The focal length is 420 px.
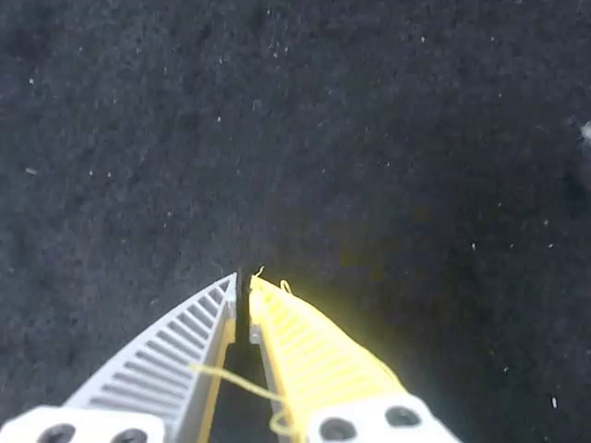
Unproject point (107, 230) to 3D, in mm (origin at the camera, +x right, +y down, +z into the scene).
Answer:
(-56, 4, 134)

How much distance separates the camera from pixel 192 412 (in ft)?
0.267

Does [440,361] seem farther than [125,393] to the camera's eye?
Yes

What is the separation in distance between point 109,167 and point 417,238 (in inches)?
4.07

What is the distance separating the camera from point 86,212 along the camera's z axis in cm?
13.4

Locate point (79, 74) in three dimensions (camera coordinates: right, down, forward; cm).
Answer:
(-6.6, -4.6, 13.6)

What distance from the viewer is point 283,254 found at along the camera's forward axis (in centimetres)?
13.7

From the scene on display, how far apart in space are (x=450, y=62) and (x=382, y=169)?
44mm

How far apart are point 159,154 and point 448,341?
11.3cm

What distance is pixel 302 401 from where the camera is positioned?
0.080m

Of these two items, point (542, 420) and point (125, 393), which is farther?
point (542, 420)

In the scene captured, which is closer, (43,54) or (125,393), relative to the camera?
(125,393)

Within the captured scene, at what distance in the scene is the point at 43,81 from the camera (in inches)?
5.32

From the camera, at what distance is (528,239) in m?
0.143

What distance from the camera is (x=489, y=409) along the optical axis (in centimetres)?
13.9

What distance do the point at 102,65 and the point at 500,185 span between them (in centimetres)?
13.8

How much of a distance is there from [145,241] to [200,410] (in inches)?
2.51

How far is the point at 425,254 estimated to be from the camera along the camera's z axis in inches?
5.53

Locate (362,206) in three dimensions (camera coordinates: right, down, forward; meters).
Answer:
(0.026, -0.003, 0.140)

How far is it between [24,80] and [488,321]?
17.0 cm

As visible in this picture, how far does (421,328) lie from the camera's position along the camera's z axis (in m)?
0.139
